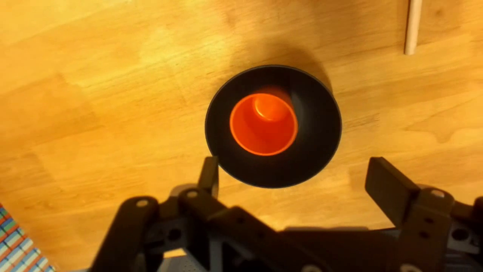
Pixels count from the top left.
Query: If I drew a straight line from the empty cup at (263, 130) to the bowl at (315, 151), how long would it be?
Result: 7.8 centimetres
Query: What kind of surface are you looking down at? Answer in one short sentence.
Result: I am looking down at a light, wood-grained surface.
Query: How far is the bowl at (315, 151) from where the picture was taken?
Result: 38.6 centimetres
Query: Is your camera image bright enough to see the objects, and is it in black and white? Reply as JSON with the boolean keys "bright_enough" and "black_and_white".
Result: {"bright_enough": true, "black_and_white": false}
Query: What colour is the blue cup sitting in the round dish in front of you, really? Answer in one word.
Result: Orange
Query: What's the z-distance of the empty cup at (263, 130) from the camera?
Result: 38.9 centimetres
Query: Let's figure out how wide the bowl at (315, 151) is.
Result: 17.3 centimetres
